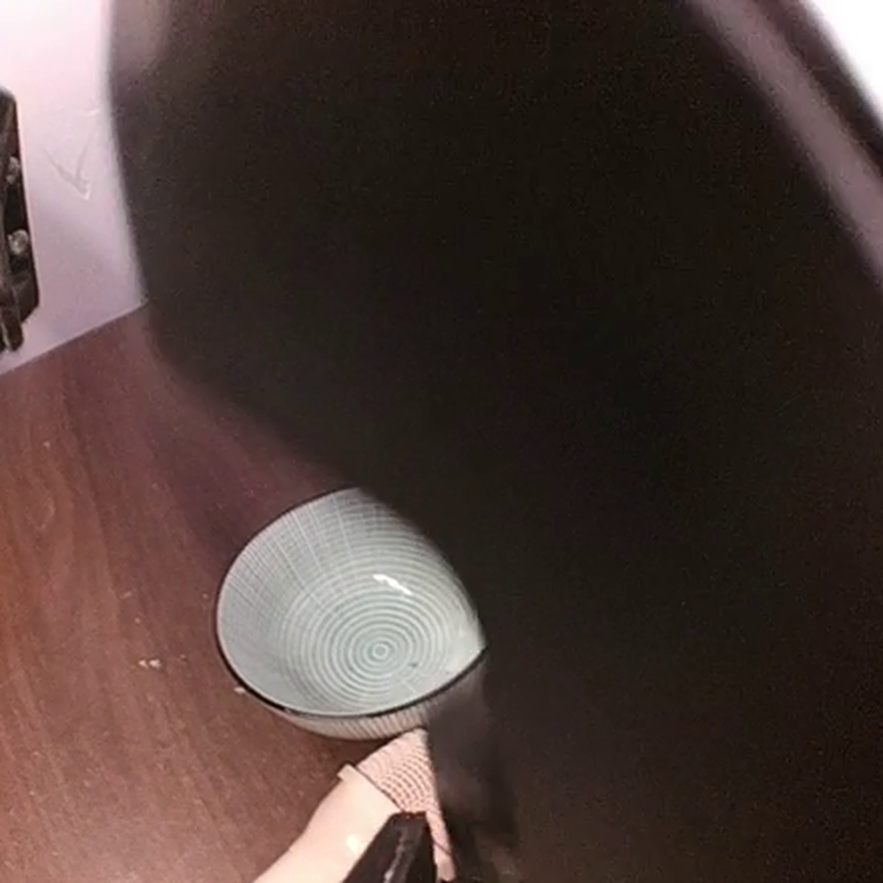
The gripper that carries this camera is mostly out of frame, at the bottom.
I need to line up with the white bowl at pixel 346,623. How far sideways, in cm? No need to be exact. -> left by 8cm
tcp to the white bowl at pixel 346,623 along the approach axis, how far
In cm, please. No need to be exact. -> approximately 16cm
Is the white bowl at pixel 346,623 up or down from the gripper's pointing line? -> down
